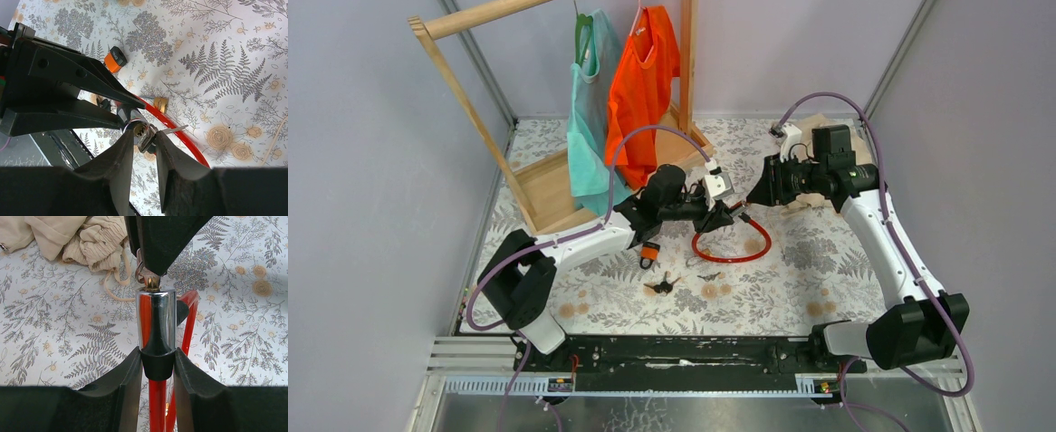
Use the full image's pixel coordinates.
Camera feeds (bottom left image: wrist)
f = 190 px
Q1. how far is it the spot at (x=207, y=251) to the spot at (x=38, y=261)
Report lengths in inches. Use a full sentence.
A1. Measured point to point, the spot at (x=207, y=251) and the spot at (x=38, y=261) are 14.1 inches apart.

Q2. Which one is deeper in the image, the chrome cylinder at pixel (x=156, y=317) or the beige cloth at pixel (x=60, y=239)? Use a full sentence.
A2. Of the two, the beige cloth at pixel (x=60, y=239) and the chrome cylinder at pixel (x=156, y=317), the farther is the beige cloth.

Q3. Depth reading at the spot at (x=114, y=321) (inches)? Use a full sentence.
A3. From the viewpoint of this photo, the spot at (x=114, y=321) is 14.0 inches away.

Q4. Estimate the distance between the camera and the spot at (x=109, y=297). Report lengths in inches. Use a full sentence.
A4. The spot at (x=109, y=297) appears at a camera distance of 14.8 inches.

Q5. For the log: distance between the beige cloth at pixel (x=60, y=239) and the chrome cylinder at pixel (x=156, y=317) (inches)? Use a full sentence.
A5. Between the beige cloth at pixel (x=60, y=239) and the chrome cylinder at pixel (x=156, y=317), the distance is 13.7 inches.

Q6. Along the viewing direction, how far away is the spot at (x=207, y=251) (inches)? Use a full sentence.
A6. The spot at (x=207, y=251) has a depth from the camera of 15.8 inches.

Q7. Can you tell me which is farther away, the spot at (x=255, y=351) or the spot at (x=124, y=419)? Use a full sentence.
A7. Ranking the spot at (x=255, y=351) and the spot at (x=124, y=419) by depth, the farther comes out as the spot at (x=255, y=351).

